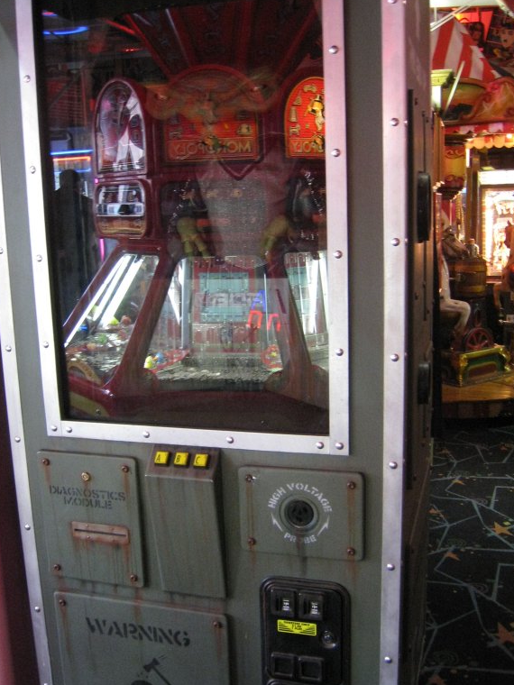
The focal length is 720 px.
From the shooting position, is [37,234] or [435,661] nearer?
[37,234]

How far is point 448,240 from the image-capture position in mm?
6073

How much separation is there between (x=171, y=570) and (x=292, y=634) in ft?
1.04

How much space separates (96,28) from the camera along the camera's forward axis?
1.68m

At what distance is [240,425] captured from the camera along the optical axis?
1.63 metres

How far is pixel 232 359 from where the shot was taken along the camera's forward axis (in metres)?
1.77

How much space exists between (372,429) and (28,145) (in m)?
0.99

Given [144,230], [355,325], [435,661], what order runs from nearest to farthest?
[355,325] → [144,230] → [435,661]

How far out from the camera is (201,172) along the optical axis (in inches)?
70.6

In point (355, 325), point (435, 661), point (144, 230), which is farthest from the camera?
point (435, 661)

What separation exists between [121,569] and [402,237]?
1.03 meters

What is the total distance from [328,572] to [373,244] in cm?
74

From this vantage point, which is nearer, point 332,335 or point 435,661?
point 332,335

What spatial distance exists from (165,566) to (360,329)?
0.74 m

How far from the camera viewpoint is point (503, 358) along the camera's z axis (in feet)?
18.8

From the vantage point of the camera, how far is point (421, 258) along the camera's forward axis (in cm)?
183

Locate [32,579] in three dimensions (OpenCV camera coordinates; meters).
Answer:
(-0.57, 0.61, 1.83)

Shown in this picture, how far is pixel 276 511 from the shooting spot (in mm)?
1592

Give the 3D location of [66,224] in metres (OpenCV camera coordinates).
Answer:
(-0.46, -0.29, 1.74)

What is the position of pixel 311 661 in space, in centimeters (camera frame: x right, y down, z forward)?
(13, 73, 163)

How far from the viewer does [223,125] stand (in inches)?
68.6

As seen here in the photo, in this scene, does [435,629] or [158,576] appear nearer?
[158,576]

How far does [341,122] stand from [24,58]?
73 cm
